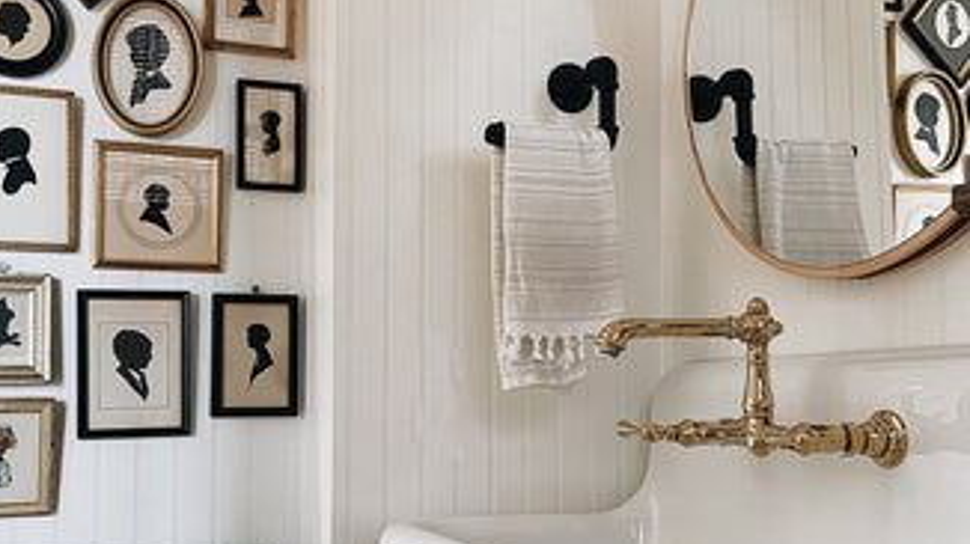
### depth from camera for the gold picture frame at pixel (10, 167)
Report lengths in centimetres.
Approximately 162.2cm.

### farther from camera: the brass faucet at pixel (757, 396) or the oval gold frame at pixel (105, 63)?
I think the oval gold frame.

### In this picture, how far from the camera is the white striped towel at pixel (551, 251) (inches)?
Depth: 63.1in.

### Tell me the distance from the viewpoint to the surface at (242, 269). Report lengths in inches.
I'd say 67.5in.

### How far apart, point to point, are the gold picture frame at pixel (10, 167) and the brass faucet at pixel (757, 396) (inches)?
I get 33.6in.

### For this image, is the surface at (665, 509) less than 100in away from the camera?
yep

